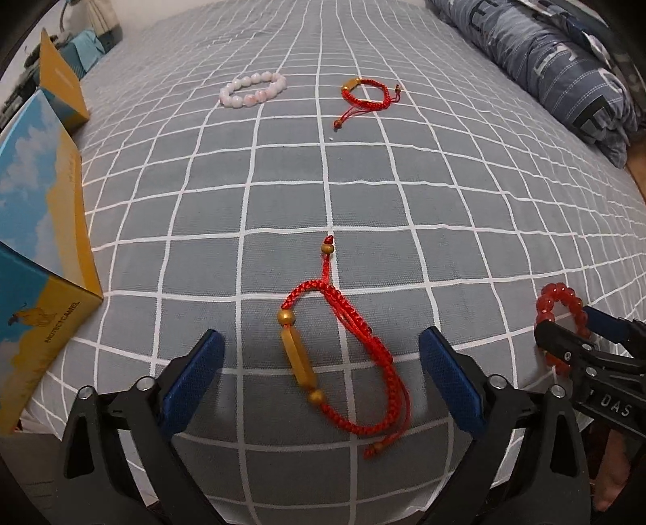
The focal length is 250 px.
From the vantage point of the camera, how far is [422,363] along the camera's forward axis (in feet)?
0.326

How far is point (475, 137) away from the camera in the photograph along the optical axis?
18.7cm

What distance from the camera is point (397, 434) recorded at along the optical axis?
88mm

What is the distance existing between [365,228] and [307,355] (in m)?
0.075

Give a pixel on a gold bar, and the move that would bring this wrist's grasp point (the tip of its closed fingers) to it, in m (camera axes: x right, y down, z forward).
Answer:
[298, 358], offset (-0.009, 0.005, -0.031)

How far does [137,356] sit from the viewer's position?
0.100m

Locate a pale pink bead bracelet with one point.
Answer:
(253, 89)

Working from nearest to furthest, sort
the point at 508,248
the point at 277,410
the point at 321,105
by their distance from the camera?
1. the point at 277,410
2. the point at 508,248
3. the point at 321,105

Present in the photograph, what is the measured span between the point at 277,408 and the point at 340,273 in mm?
72

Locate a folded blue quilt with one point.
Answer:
(545,61)

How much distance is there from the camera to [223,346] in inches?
4.06

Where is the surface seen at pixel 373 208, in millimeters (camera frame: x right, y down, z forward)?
(31, -34, 143)

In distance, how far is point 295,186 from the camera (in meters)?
0.148

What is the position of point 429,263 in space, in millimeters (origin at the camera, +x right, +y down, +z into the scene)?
(61, -1, 130)

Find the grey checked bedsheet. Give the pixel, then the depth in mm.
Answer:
(283,182), 149 mm

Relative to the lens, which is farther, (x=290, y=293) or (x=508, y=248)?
(x=508, y=248)

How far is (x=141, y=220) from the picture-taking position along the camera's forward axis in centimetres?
13.6

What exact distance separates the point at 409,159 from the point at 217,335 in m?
0.167

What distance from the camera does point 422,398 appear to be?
96 mm

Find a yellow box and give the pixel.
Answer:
[61, 81]

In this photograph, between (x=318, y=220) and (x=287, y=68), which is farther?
(x=287, y=68)

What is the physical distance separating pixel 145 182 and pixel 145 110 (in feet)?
0.520
